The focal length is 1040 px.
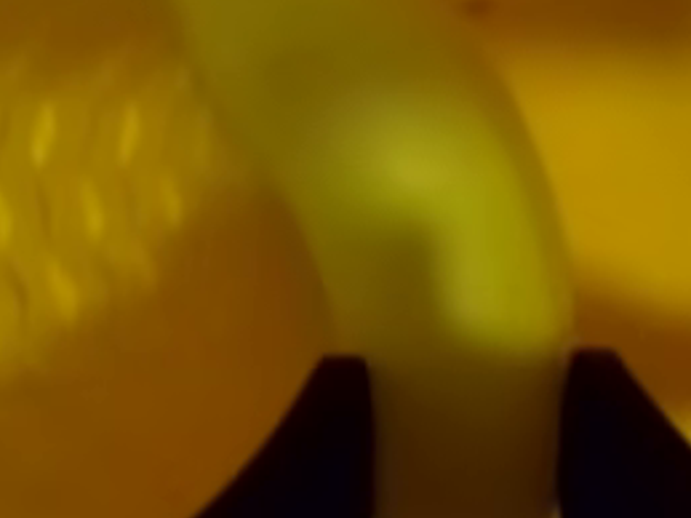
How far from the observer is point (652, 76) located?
21.6 centimetres

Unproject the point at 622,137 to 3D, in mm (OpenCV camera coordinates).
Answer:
(61, -26, 219)

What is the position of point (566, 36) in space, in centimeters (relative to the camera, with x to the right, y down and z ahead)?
(4.8, -4.9, 22.0)

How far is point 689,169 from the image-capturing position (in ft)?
0.71

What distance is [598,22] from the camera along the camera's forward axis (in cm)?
21.7

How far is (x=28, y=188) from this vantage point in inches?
7.40

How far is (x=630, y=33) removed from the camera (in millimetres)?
215

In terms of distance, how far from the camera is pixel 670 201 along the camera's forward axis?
21.8 cm

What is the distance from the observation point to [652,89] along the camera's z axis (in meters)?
0.22

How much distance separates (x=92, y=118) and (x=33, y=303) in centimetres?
3.7

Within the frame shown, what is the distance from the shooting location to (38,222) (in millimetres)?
191

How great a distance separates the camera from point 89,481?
7.56 inches

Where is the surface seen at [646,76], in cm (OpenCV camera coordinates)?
(6.6, -4.0, 21.6)

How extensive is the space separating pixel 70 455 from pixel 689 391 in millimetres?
133
